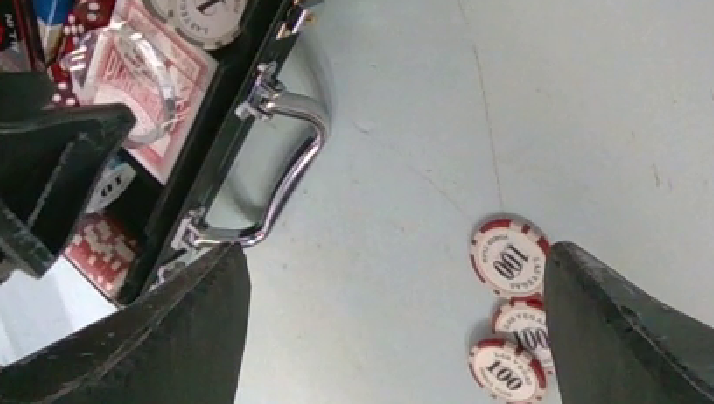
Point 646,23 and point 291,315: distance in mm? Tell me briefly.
roughly 260 mm
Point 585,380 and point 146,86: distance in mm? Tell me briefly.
roughly 305 mm
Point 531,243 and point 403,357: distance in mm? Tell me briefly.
roughly 112 mm
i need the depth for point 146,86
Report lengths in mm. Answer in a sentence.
That's 374 mm.
